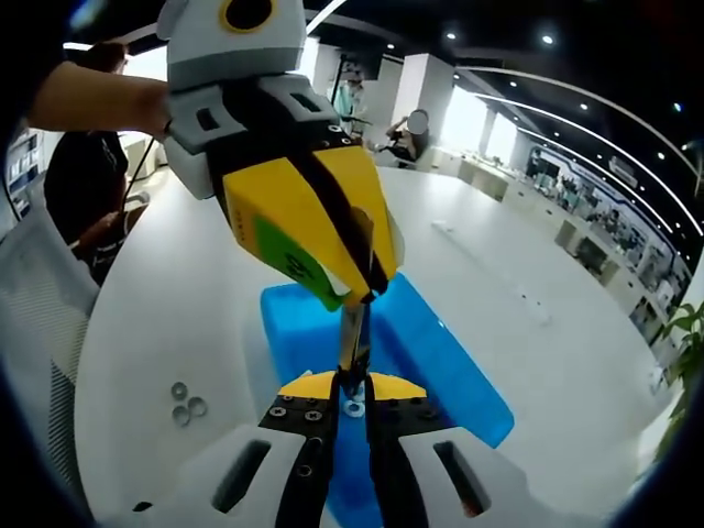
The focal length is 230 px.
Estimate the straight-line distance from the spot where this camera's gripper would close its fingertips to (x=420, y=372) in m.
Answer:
0.079

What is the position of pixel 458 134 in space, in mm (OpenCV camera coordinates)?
(2009, -2582, 3587)

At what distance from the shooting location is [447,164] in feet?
9.540

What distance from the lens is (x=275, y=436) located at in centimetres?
5.5

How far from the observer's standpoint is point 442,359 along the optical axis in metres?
0.160

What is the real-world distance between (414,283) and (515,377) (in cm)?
17.0

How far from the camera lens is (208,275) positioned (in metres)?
0.231

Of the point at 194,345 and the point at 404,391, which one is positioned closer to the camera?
the point at 404,391

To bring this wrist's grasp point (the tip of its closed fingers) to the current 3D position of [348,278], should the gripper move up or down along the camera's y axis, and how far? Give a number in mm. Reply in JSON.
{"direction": "up", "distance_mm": 59}

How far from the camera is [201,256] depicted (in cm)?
25.4

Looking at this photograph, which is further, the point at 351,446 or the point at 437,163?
the point at 437,163

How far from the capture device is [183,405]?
11.7 centimetres

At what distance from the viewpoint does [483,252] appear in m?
0.398

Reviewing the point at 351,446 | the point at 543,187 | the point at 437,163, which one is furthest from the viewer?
the point at 543,187

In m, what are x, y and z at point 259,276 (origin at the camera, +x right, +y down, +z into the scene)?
(-0.105, 0.008, 0.246)

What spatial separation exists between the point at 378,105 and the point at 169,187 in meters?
3.981

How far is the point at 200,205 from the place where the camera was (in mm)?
366

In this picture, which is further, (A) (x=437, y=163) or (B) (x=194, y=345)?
(A) (x=437, y=163)

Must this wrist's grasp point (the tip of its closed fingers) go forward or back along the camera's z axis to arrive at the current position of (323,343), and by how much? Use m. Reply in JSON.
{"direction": "forward", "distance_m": 0.068}

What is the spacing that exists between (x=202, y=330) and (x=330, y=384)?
152mm

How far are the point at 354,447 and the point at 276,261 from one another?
0.138m

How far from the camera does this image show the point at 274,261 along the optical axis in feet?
0.233

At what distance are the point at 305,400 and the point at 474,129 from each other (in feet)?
17.093

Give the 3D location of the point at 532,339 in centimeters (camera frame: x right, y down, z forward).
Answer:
(23.8, 9.2, 23.0)

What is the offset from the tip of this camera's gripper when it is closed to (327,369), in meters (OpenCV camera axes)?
(-0.025, 0.018, 0.050)

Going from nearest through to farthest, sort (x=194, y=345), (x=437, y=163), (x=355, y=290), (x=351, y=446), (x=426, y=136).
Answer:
(x=355, y=290) → (x=351, y=446) → (x=194, y=345) → (x=426, y=136) → (x=437, y=163)

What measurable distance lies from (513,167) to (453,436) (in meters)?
6.024
